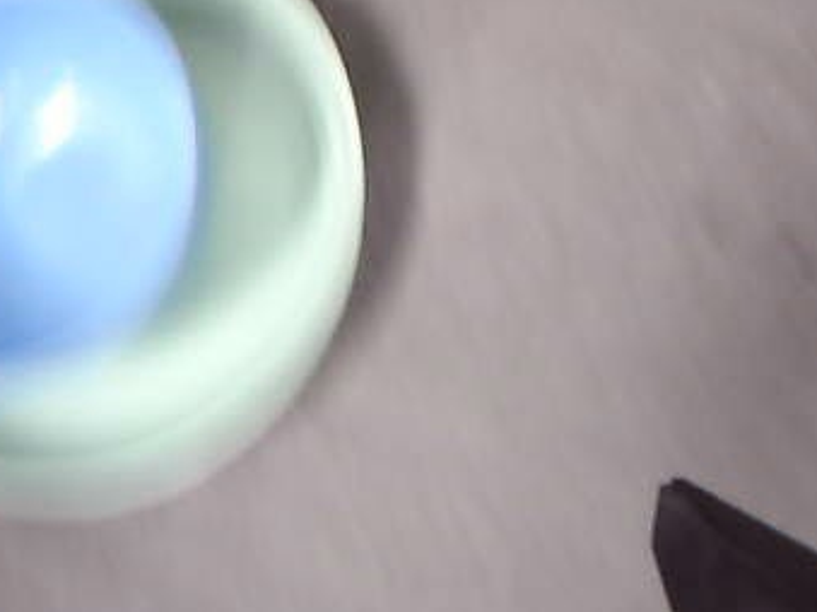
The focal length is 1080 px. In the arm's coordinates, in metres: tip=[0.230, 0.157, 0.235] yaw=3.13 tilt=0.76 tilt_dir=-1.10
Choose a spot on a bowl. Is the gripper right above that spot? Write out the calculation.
Bowl: at (8, 177)
Going straight down, the gripper lands at: (547, 556)
Offset right in the picture ~ -0.172 m
Offset up in the picture ~ 0.127 m
Picture right, in the arm's axes = (cos(yaw), sin(yaw)) = (cos(3.13), sin(3.13)) = (-1.000, 0.012)
Picture up, in the arm's axes = (-sin(yaw), cos(yaw)) = (-0.012, -1.000)
Move = offset right * picture right + offset up * picture up = -0.172 * (-1.000, 0.012) + 0.127 * (-0.012, -1.000) = (0.170, -0.129) m
Target = tip + move = (0.230, 0.157) + (0.170, -0.129) = (0.400, 0.028) m
Distance to move = sqrt(0.170**2 + (-0.129)**2) = 0.213 m
Lined up (within 0.02 m)? 0.213 >= 0.02, so no
